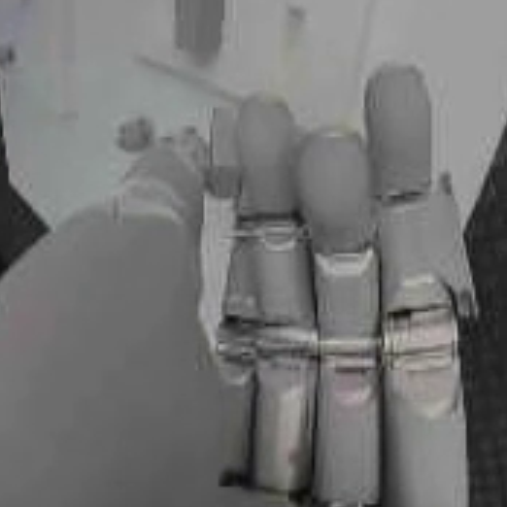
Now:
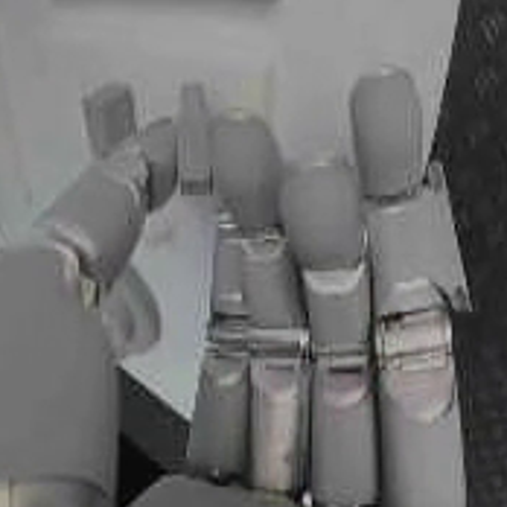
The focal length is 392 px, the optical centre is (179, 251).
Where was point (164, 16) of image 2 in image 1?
out of view
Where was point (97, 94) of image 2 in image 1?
out of view
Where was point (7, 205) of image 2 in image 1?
[41, 125]
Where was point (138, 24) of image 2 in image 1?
out of view
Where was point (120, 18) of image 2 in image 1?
out of view
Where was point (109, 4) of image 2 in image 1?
out of view
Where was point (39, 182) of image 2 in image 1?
[87, 95]
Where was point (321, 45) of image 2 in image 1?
out of view
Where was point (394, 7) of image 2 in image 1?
out of view
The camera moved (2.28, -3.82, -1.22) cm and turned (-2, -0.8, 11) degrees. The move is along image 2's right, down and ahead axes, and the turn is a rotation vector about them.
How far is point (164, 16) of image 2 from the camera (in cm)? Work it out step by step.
In image 1: out of view, so can't triangulate
Depth by eye ≈ 13.5 cm
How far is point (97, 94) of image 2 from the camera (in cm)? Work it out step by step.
In image 1: out of view, so can't triangulate
Depth by eye ≈ 14.6 cm
